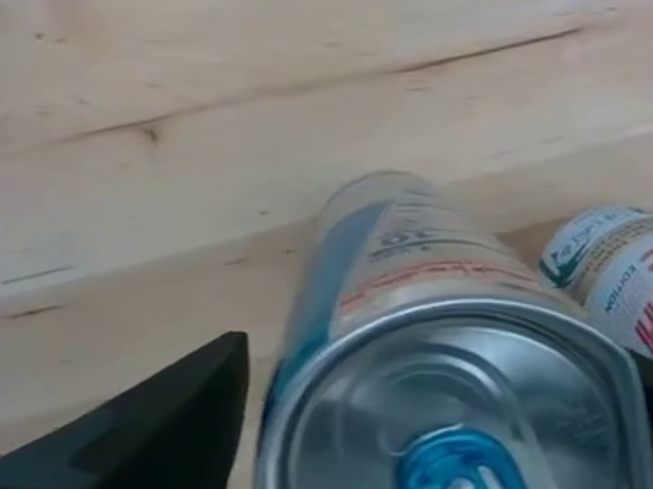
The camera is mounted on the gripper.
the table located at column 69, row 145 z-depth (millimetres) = 194
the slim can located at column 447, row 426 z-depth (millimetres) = 72
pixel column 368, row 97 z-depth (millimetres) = 188
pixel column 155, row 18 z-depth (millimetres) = 184
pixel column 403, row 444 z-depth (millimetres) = 73
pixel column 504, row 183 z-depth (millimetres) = 193
